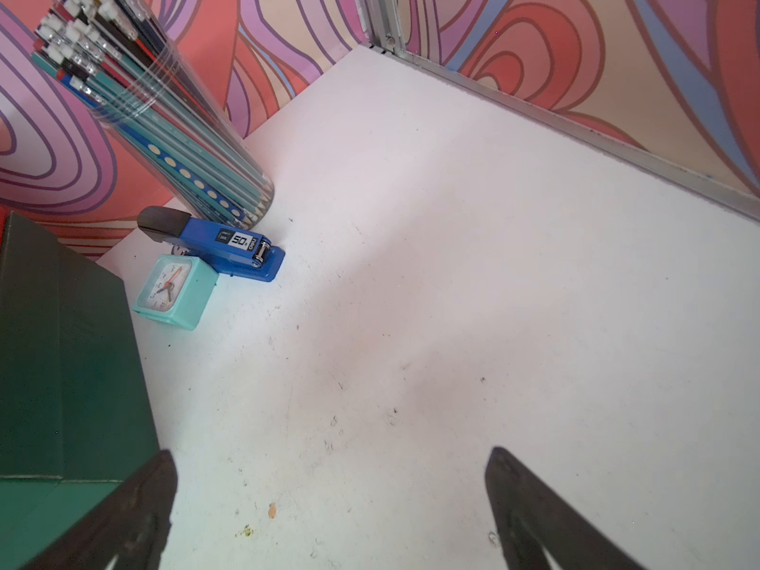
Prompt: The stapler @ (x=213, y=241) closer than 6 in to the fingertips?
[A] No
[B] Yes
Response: [A] No

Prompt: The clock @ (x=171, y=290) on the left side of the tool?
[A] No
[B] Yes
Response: [B] Yes

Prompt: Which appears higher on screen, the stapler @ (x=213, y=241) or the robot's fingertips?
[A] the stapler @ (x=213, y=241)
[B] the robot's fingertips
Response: [A] the stapler @ (x=213, y=241)

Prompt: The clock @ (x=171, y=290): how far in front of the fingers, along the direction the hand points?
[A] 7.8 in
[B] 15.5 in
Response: [A] 7.8 in

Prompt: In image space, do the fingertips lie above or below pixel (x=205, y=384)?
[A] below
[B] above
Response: [A] below

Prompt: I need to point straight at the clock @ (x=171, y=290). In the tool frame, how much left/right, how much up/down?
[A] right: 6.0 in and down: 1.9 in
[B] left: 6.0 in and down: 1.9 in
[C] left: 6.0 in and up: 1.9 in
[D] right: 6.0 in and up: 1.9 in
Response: [B] left: 6.0 in and down: 1.9 in

